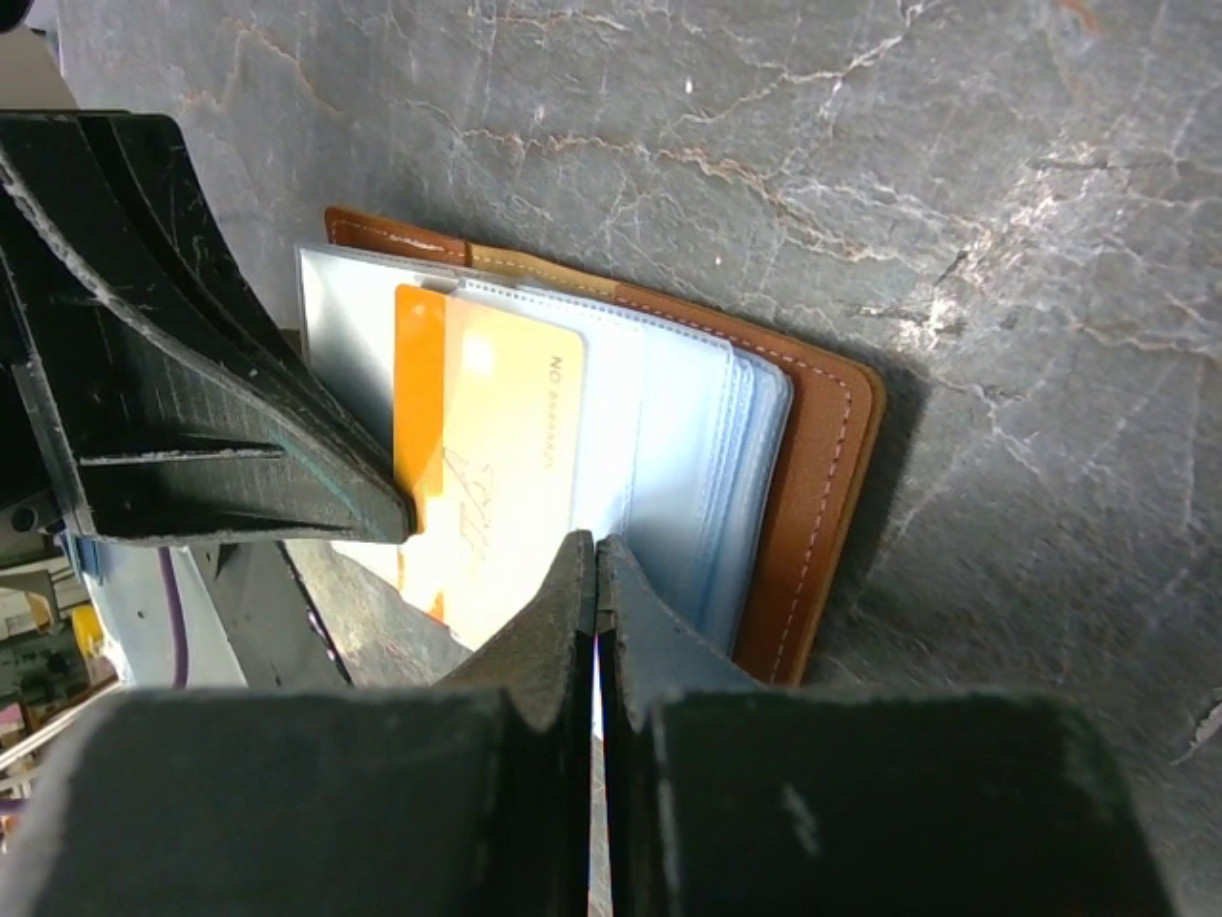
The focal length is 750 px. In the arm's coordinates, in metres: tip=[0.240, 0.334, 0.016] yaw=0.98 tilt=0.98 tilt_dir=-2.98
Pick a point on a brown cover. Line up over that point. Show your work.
Brown cover: pixel (837, 392)
Where the gripper would land: (630, 538)
Offset right in the image ≈ 0.048 m
Offset up in the image ≈ 0.036 m
Image right, in the arm's axes = (cos(yaw), sin(yaw)) = (cos(0.98), sin(0.98)) = (0.557, 0.830)
Image up, in the arm's axes = (-sin(yaw), cos(yaw)) = (-0.830, 0.557)
Move = offset right × image right + offset up × image up = 0.048 × (0.557, 0.830) + 0.036 × (-0.830, 0.557) = (-0.003, 0.060) m
New position = tip + move = (0.240, 0.334) + (-0.003, 0.060) = (0.237, 0.394) m
Length of the move = √((-0.003)² + 0.060²) = 0.060 m
Lined up to begin with (within 0.02 m)? 0.060 ≥ 0.02, so no
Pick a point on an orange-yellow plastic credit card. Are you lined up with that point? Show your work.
Orange-yellow plastic credit card: pixel (485, 377)
Where the gripper would land: (630, 538)
Offset right in the image ≈ -0.030 m
Offset up in the image ≈ 0.033 m
Image right, in the arm's axes = (cos(yaw), sin(yaw)) = (cos(0.98), sin(0.98)) = (0.557, 0.830)
Image up, in the arm's axes = (-sin(yaw), cos(yaw)) = (-0.830, 0.557)
Move = offset right × image right + offset up × image up = -0.030 × (0.557, 0.830) + 0.033 × (-0.830, 0.557) = (-0.044, -0.007) m
New position = tip + move = (0.240, 0.334) + (-0.044, -0.007) = (0.196, 0.327) m
Length of the move = √((-0.044)² + (-0.007)²) = 0.045 m
Lined up (within 0.02 m)? 0.045 ≥ 0.02, so no
